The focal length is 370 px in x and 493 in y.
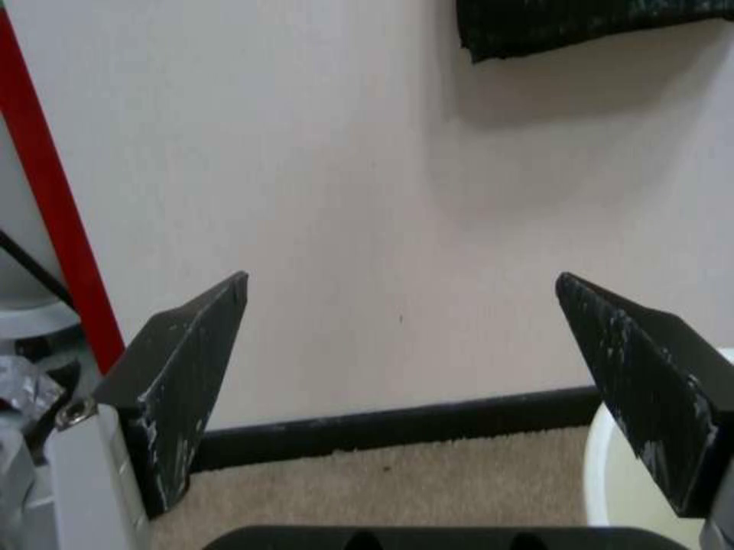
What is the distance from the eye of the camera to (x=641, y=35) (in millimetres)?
389

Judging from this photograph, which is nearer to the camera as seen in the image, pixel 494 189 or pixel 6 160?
pixel 494 189

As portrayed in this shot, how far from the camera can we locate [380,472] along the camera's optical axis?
55.8 cm

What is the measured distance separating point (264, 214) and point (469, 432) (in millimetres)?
397

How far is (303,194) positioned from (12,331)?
0.86 m

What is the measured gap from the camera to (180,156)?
419 mm

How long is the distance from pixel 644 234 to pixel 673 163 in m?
0.07

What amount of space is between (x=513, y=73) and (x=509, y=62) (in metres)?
0.01

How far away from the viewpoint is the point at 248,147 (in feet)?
1.37

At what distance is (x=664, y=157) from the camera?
441 mm

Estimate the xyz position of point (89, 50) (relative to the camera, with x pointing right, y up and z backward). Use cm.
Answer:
(-28.5, 17.1, -37.7)

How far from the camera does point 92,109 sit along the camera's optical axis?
0.40 metres

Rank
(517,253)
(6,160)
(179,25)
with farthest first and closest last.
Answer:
(6,160) > (517,253) > (179,25)

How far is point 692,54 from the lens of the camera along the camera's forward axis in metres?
0.40

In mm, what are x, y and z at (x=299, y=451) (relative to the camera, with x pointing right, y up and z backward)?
(-109, -208, -586)

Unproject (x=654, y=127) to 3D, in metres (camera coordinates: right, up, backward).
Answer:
(0.327, 0.126, -0.426)

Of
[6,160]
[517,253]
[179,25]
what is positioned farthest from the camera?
[6,160]

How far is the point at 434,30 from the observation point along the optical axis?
0.38m

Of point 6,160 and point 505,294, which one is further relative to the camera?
point 6,160

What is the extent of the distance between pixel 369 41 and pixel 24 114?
517mm

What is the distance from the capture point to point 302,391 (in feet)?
1.82

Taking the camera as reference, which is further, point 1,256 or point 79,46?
point 1,256

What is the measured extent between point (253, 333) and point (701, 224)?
59.5 cm
